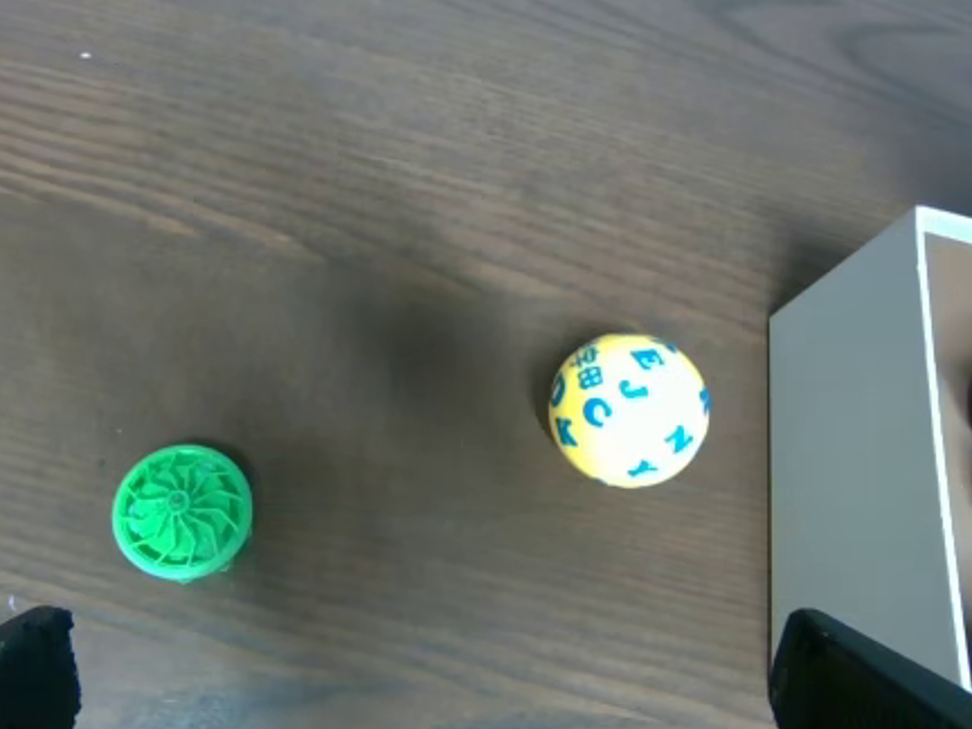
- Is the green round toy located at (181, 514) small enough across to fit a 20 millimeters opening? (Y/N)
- N
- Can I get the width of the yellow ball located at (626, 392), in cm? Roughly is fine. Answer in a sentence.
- Measured across, the yellow ball located at (626, 392) comes to 6 centimeters.
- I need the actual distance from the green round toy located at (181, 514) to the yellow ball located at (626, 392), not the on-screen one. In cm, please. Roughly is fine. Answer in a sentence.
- From the green round toy located at (181, 514) to the yellow ball located at (626, 392) it is 18 centimeters.
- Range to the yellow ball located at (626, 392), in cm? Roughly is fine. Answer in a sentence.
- The yellow ball located at (626, 392) lies at roughly 28 centimeters from the camera.
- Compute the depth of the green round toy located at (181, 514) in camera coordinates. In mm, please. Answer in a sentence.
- The camera is separated from the green round toy located at (181, 514) by 276 millimeters.
